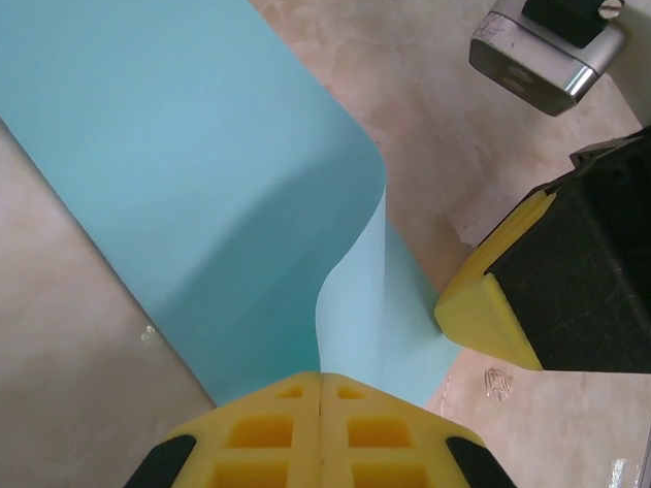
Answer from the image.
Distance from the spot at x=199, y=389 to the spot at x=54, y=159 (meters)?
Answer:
0.077 m or so.
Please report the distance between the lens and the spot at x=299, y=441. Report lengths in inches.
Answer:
It's roughly 2.5 in from the lens.
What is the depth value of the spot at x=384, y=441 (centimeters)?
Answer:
Close to 7.3 cm.
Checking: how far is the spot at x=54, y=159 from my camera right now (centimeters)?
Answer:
Depth: 11.2 cm.
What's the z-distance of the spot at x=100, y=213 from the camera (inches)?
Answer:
It's roughly 4.5 in from the lens.
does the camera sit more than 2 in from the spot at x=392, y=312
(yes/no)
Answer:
yes
